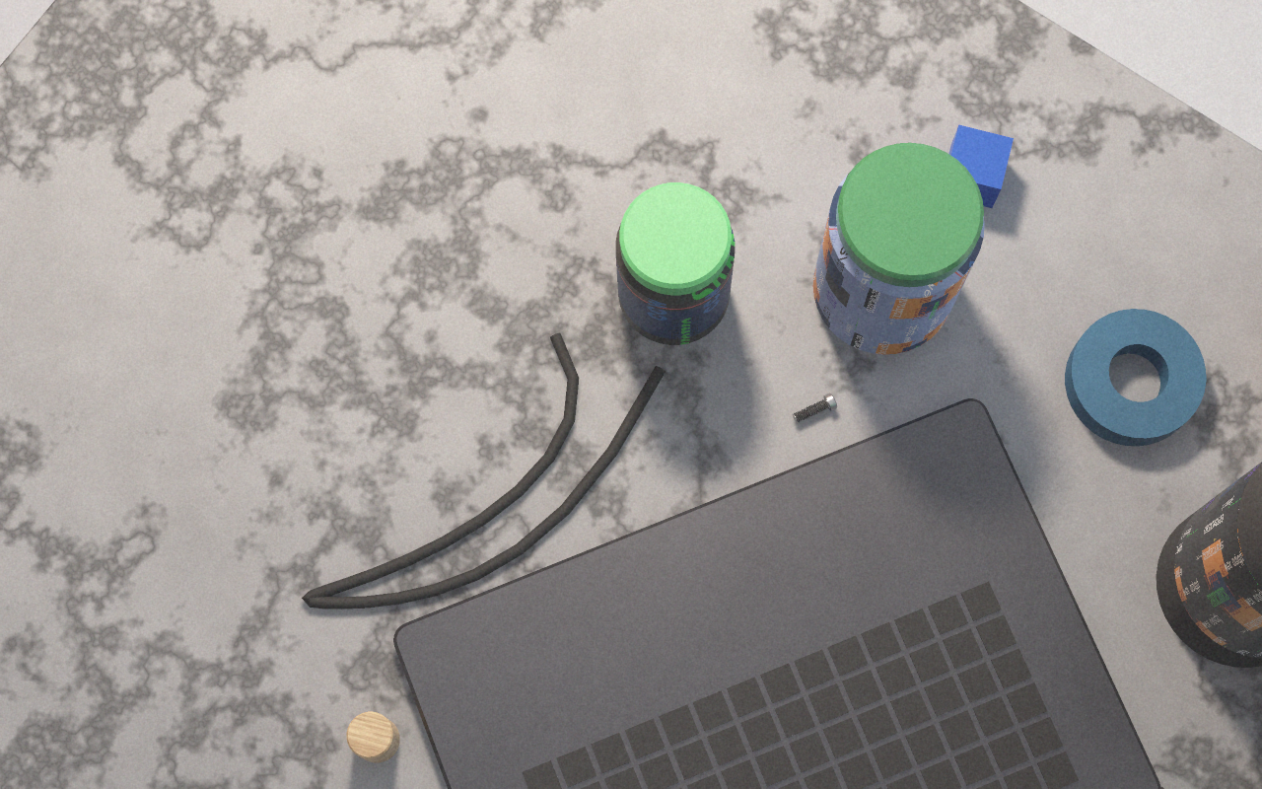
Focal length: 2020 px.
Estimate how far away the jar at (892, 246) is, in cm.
101.0
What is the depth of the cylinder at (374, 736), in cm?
102.9
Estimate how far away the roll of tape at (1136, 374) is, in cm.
111.2
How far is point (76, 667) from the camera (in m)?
1.067
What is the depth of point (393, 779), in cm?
105.1
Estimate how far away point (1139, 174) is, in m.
1.129
